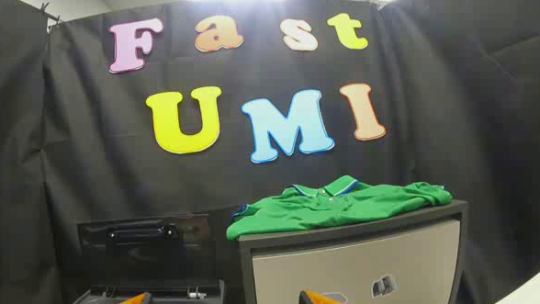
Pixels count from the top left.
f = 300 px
Question: Looking at this photo, is the spot at (157, 301) farther from the camera than the spot at (96, 103)?
Answer: no

Question: Looking at this photo, is the spot at (130, 199) farther from the camera than the smooth matt cabinet at (356, 288)?
Answer: yes

Question: Looking at this photo, is the spot at (202, 271) farther from the camera than the spot at (436, 138)?
Answer: no

Question: Compute the norm of the vector from the spot at (202, 271) to the smooth matt cabinet at (356, 288). (Unit: centimetres) Number only.
Answer: 39.4

Question: Depth to the spot at (220, 86), please. (Unit: centimetres) Number only.
Answer: 126.0

Question: How far is the spot at (390, 30) from where the picture was taken (centimetres)? Number only.
Answer: 141.7

Question: So how far is the spot at (157, 301) from the spot at (390, 30) (centimetres)? Number only.
Answer: 169.3

